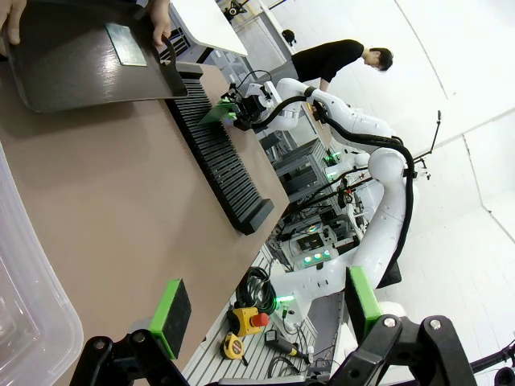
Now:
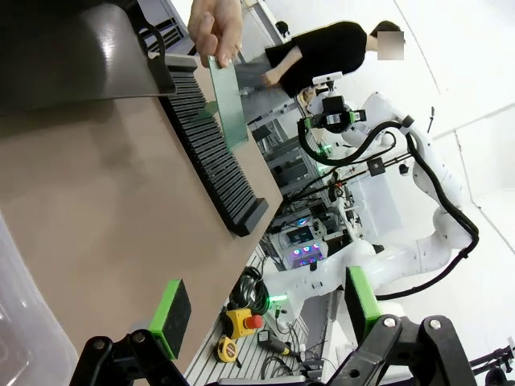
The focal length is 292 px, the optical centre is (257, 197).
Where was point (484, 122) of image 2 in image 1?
[491, 125]
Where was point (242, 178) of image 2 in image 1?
[248, 179]
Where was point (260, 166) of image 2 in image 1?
[266, 169]
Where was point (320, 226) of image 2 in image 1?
[330, 233]
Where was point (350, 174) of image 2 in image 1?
[359, 180]
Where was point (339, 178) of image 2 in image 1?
[348, 184]
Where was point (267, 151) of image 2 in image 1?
[277, 159]
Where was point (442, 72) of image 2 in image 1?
[448, 76]
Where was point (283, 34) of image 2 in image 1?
[290, 43]
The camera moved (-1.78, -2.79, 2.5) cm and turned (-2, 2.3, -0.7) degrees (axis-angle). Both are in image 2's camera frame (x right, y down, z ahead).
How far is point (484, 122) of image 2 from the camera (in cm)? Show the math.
Same point in image 1: (491, 125)
Lens distortion: too large to triangulate
Depth by eye: about 326.2 cm
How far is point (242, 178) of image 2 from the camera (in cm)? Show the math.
Same point in image 1: (248, 179)
Lens distortion: small
Corrected for the turn = (248, 179) rotated by (2, -2.3, 0.7) degrees = (236, 169)
Disparity in y = 169 - 178 = -9 px, too small to triangulate
Depth by eye: about 82.3 cm
